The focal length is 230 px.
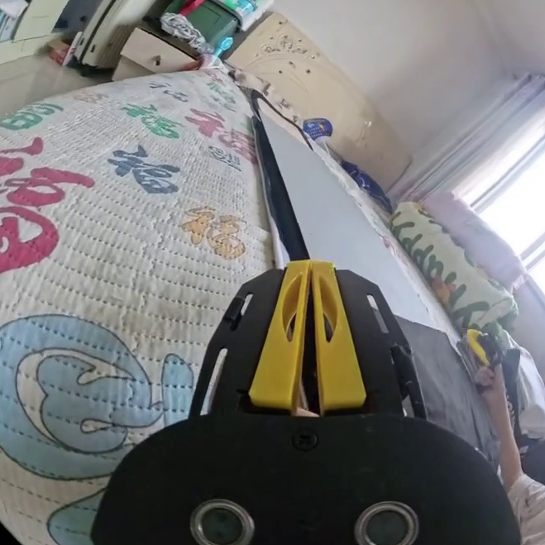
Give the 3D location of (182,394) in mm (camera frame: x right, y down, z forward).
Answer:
(-94, 121, 211)

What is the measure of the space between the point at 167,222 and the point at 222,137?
55.9 centimetres

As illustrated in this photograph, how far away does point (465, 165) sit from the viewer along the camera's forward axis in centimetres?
240.4

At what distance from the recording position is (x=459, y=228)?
1.839 m

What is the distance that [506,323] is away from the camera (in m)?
1.386

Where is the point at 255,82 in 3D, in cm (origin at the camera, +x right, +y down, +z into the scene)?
(-28.4, -209.4, 209.2)

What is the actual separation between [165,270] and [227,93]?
5.629ft

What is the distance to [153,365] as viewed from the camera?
0.701 ft

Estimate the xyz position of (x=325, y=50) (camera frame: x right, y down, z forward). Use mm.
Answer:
(577, -3016, 2237)

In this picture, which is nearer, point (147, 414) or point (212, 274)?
point (147, 414)

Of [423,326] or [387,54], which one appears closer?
[423,326]

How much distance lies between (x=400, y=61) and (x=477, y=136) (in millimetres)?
1679

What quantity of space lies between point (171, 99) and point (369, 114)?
132.58 inches

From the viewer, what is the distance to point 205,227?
1.253ft

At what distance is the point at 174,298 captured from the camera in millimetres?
272

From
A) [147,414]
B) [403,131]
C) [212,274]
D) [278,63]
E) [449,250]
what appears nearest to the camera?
[147,414]

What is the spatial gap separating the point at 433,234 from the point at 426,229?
10.2 centimetres

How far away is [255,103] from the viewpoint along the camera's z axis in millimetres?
1742

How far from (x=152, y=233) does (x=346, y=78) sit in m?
3.672

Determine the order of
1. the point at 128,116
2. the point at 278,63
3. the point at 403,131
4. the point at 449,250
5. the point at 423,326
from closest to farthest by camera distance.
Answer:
the point at 128,116, the point at 423,326, the point at 449,250, the point at 278,63, the point at 403,131

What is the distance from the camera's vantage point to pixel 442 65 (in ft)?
6.892

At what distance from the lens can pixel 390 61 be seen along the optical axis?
7.355 feet

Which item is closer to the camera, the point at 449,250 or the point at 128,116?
the point at 128,116
